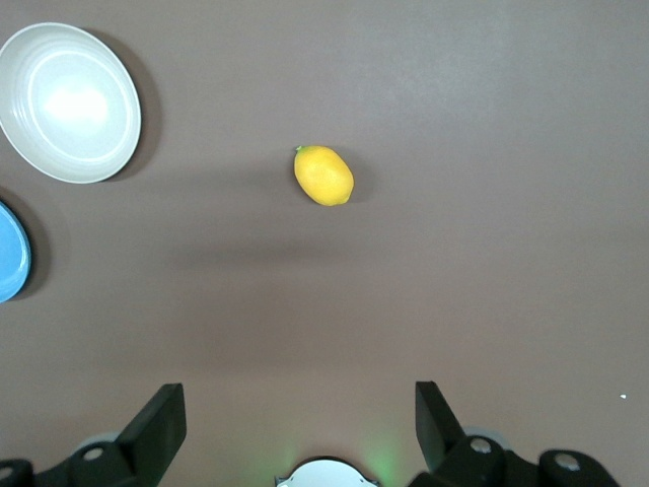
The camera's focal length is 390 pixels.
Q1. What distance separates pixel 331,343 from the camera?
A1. About 620 millimetres.

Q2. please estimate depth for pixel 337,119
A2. About 519 millimetres.

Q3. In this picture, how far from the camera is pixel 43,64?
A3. About 516 millimetres.

